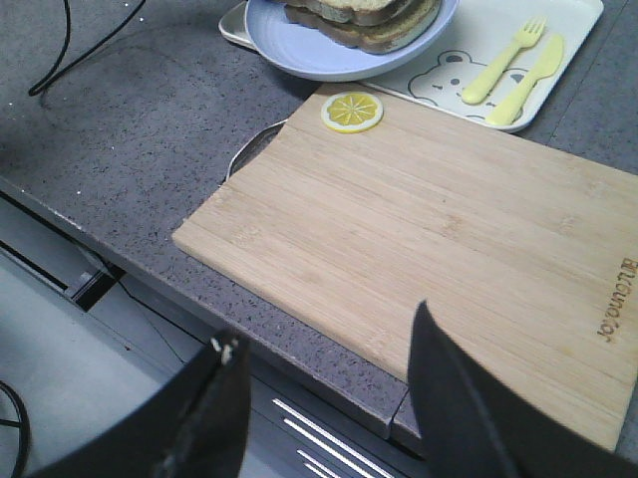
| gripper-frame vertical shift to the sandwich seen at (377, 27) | Up by 8.5 cm. |
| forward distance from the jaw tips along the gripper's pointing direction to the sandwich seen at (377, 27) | 43.3 cm. |
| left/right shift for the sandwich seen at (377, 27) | Right by 5.5 cm. |
